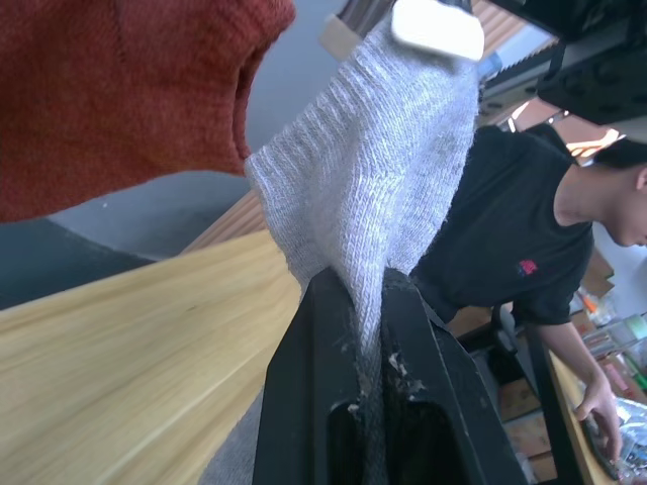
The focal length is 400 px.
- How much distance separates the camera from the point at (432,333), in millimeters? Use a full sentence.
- The point at (432,333) has a depth from the camera of 64 millimeters.
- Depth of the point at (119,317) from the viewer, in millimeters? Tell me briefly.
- The depth of the point at (119,317) is 240 millimeters.
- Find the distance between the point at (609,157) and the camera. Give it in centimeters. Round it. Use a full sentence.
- Along the camera's viewing axis, the point at (609,157) is 84 centimeters out.
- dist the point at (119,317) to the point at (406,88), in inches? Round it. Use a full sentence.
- In the real scene, the point at (119,317) and the point at (406,88) are separated by 9 inches, point to point.
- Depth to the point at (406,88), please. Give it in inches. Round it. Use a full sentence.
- From the viewpoint of this photo, the point at (406,88) is 3 inches away.
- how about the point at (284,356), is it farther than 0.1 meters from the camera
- No
